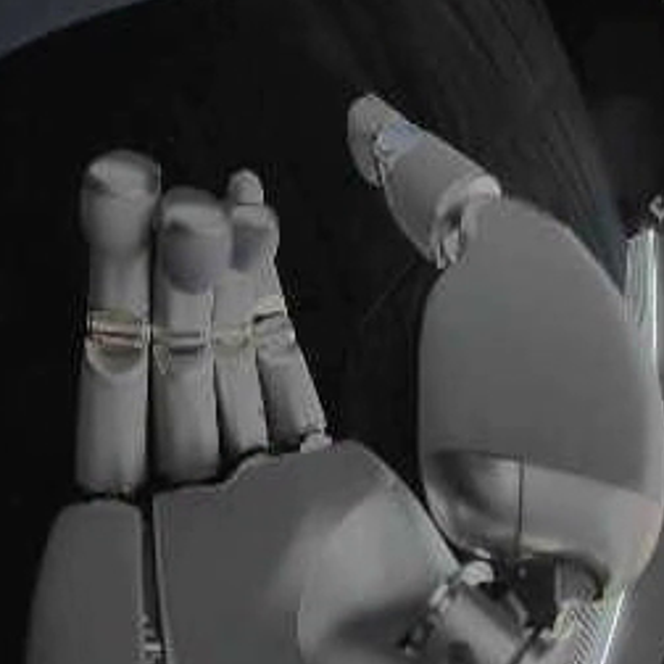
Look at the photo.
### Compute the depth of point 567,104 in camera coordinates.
The depth is 1.96 m.

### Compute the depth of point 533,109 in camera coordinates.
The depth is 1.57 m.

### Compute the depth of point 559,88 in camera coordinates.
The depth is 1.88 m.

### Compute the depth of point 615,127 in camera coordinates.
The depth is 2.23 m.

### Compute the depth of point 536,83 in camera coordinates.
The depth is 1.63 m.

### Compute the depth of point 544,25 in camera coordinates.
The depth is 1.83 m.

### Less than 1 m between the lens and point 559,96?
No.

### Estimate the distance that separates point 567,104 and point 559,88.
I'd say 0.15 m.

